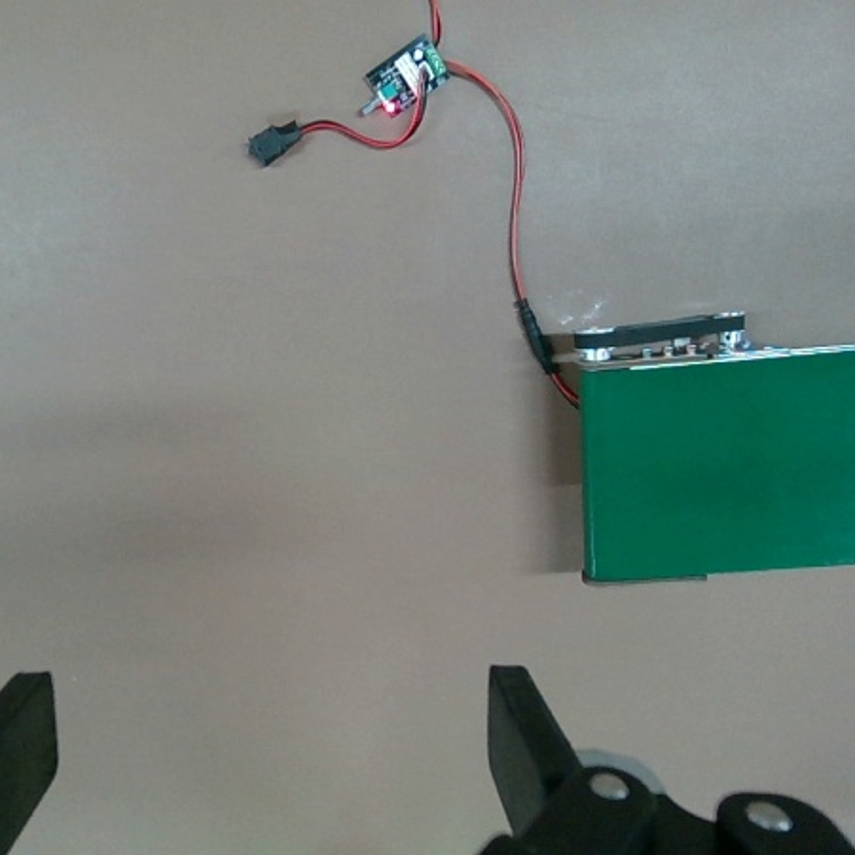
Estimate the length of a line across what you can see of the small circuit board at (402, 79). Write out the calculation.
Actual size ~ 5.9 cm
Endpoints: (367, 104), (438, 55)
Size in pixels = sqrt((438 - 367)**2 + (104 - 55)**2) = 86 px
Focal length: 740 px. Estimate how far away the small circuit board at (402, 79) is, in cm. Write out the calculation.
Depth = focal length * actual size / size in pixels = 740 * 5.9 / 86 = 50.8 cm
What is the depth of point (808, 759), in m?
0.60
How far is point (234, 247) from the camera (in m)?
0.55
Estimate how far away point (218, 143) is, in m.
0.54
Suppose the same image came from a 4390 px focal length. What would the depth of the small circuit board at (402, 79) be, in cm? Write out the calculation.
Depth = focal length * actual size / size in pixels = 4390 * 5.9 / 86 = 301.2 cm
